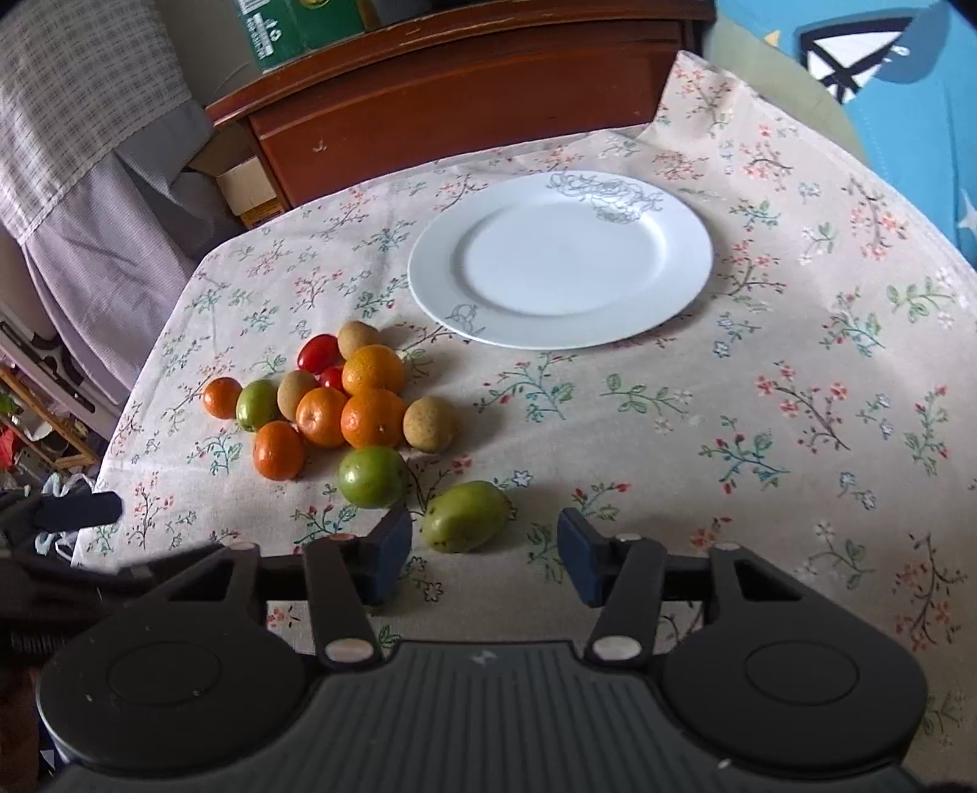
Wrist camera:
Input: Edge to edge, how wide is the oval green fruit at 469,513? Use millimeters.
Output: 26 mm
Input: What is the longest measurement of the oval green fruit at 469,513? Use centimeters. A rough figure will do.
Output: 4 cm
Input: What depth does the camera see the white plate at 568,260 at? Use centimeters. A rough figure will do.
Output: 29 cm
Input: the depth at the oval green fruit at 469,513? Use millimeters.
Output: 176 mm
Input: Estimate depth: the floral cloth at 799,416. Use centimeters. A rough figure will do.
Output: 19 cm
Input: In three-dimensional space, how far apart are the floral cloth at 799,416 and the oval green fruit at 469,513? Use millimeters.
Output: 166 mm
